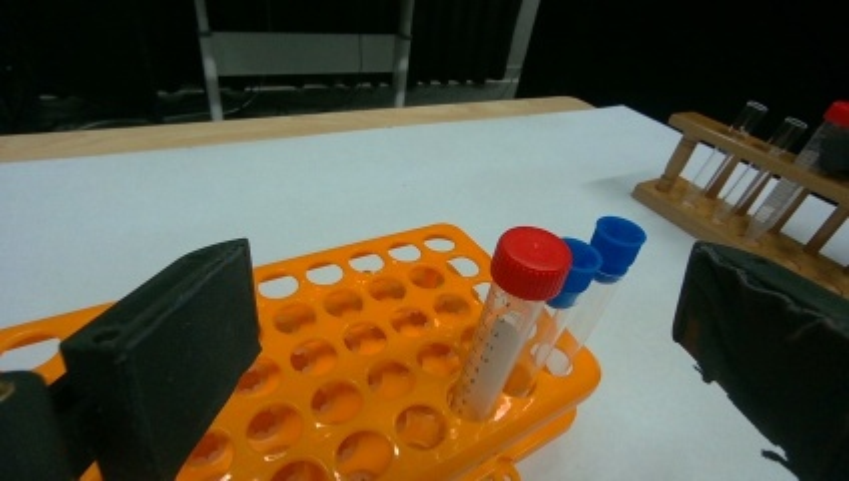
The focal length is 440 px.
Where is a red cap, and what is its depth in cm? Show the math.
Position in the image: (531, 257)
Edges: (495, 250), (566, 276)
Size in pixels = sqrt((566 - 495)**2 + (276 - 250)**2) = 76 px
True size ~ 2.0 cm
Depth = focal length * true size / size in pixels = 440 * 2.0 / 76 = 11.6 cm
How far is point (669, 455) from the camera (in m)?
0.212
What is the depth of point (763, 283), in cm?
6.8
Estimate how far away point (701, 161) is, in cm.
52.1
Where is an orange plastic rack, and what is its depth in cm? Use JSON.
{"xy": [337, 413], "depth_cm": 16.2}
